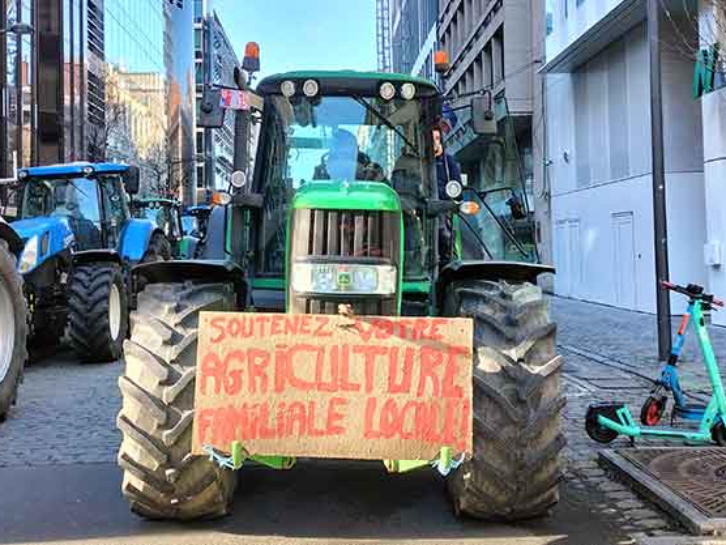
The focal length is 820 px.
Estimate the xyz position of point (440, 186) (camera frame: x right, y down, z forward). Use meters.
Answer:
(0.53, -0.59, 5.61)

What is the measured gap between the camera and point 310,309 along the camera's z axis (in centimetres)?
400

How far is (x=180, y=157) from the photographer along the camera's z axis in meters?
60.7

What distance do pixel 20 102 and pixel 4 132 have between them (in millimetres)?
2409

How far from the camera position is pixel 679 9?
51.2 ft

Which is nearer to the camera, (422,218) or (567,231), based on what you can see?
(422,218)

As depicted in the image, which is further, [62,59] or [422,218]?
[62,59]

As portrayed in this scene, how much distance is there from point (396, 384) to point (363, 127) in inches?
82.6

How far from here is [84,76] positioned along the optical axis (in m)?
36.7

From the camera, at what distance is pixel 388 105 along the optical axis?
5.33m

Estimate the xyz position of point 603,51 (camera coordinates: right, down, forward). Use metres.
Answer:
(5.69, -5.21, 19.60)

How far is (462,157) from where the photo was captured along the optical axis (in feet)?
79.8

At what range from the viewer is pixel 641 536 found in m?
4.24

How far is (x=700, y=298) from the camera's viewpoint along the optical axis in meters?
5.81

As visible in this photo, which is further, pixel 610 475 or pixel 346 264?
pixel 610 475

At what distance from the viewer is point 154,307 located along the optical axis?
415 centimetres

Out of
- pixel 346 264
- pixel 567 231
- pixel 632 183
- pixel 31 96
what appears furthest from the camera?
pixel 31 96

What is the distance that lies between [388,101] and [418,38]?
52.6 metres

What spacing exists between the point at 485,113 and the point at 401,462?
274 cm

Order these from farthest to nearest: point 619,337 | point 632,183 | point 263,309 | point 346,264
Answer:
point 632,183 > point 619,337 > point 263,309 > point 346,264

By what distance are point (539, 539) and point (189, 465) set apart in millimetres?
1764

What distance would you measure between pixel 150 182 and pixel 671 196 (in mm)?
33734

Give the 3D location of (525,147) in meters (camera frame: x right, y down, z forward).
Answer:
(5.50, -4.25, 28.05)
